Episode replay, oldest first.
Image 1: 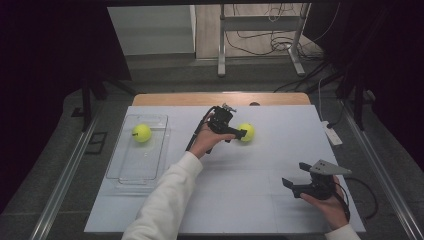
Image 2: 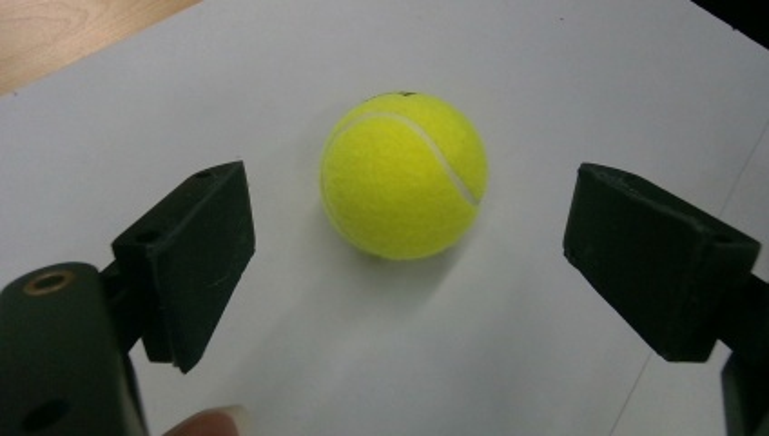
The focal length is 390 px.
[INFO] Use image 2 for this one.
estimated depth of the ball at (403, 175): 5.2 inches
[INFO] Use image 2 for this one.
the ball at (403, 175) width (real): 2.4 inches
